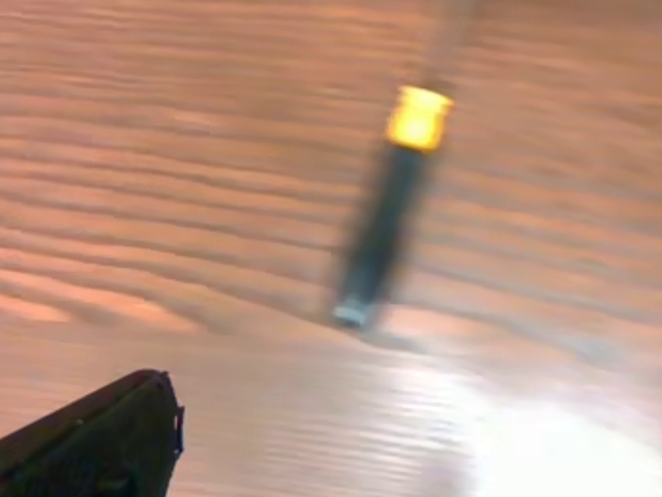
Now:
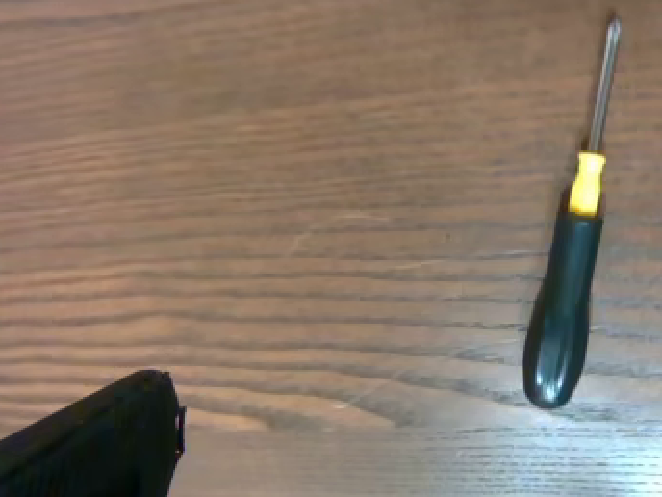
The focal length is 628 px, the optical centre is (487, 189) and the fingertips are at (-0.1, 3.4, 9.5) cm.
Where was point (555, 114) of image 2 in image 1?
[399, 48]
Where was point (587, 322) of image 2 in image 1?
[399, 253]
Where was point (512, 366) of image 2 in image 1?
[324, 287]
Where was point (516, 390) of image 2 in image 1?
[324, 310]
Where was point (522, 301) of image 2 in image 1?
[342, 225]
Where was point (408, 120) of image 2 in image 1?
[258, 31]
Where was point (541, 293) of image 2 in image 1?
[364, 220]
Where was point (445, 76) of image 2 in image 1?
out of view
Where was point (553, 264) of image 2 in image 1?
[380, 193]
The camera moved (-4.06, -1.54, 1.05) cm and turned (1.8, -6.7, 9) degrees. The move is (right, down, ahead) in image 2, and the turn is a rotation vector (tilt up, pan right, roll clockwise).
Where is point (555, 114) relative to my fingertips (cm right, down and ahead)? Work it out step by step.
Match in image 1: (399, 48)
Lens distortion: small
With the camera's turn undone = (399, 48) rotated by (-1.8, 6.7, -9) degrees = (454, 79)
Disparity in x = 454 - 555 = -101 px
Pixels from centre = 454 - 487 = -33 px
Depth = (focal length * move right - pixels from centre * move ahead) / disparity = (628 * (-4.06) - (-33) * 1.05) / (-101) = (-2549.68 - (-34.65)) / (-101) = -2515.03 / (-101) = 24.9 cm
Right of the camera = (x - centre x) * depth / focal length = (555 - 487) * 24.9 / 628 = 2.7 cm
Down from the camera = (y - centre y) * depth / focal length = (114 - 189) * 24.9 / 628 = -3.0 cm
Offset = (right, down, depth) - fingertips = (2.7, -3.0, 24.9) - (-0.1, 3.4, 9.5) = (2.8, -6.4, 15.4) cm
Would closing now pinch that exact spot? no
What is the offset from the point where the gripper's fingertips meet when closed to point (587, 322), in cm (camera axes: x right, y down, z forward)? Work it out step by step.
Match in image 1: (399, 253)
Lens distortion: small
With the camera's turn undone = (399, 253) rotated by (-1.8, 6.7, -9) degrees = (485, 280)
Disparity in x = 485 - 587 = -102 px
Pixels from centre = 485 - 487 = -2 px
Depth = (focal length * move right - pixels from centre * move ahead) / disparity = (628 * (-4.06) - (-2) * 1.05) / (-102) = (-2549.68 - (-2.1)) / (-102) = -2547.58 / (-102) = 25.0 cm
Right of the camera = (x - centre x) * depth / focal length = (587 - 487) * 25.0 / 628 = 4.0 cm
Down from the camera = (y - centre y) * depth / focal length = (322 - 189) * 25.0 / 628 = 5.3 cm
Offset = (right, down, depth) - fingertips = (4.0, 5.3, 25.0) - (-0.1, 3.4, 9.5) = (4.1, 1.9, 15.5) cm
Would closing now pinch that exact spot? no
